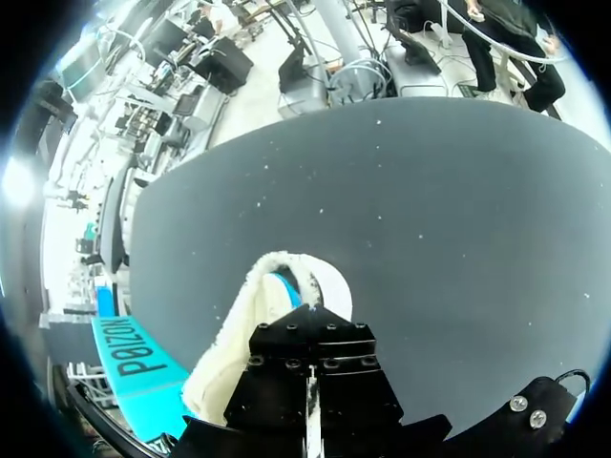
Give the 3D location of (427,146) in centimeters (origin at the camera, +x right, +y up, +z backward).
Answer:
(9.9, 7.5, -14.0)

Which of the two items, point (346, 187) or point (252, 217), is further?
point (252, 217)

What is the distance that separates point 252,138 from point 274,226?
4.97 inches

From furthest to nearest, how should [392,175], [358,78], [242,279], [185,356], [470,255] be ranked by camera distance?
1. [358,78]
2. [185,356]
3. [242,279]
4. [392,175]
5. [470,255]

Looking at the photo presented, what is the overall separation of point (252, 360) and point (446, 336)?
0.138 meters

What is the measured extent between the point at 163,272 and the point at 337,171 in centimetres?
34.1

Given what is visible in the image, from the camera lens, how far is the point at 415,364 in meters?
0.121

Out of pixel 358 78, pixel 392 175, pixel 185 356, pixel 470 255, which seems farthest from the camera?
pixel 358 78

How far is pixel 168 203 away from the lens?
1.038ft

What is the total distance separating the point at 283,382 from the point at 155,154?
3211 millimetres

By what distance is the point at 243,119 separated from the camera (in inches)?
53.98

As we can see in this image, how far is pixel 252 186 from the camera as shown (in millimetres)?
214

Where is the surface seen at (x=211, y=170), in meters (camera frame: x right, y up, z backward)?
(-0.146, 0.094, -0.259)

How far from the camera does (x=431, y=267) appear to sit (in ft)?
0.426

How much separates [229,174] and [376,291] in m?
0.218

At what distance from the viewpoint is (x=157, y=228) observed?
0.330 metres

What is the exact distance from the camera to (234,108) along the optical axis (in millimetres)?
1472

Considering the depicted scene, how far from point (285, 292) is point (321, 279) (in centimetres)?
2.5

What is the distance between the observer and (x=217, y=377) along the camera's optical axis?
91 millimetres

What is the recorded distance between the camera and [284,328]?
83 millimetres

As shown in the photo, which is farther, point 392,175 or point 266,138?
point 266,138

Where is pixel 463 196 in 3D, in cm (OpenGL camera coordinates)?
(11.9, 3.0, -12.4)
